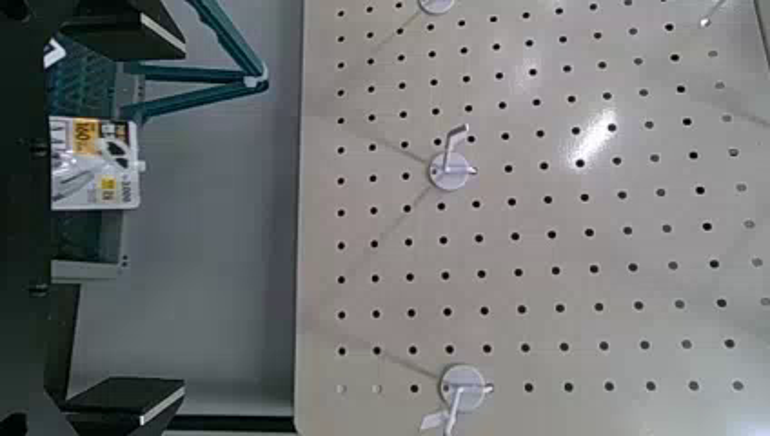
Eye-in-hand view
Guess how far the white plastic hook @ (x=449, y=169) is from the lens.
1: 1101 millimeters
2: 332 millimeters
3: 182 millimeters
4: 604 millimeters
2

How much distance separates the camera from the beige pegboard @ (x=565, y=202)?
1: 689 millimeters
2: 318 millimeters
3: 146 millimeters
2

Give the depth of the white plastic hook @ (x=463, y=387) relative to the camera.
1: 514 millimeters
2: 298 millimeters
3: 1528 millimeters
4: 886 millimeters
2

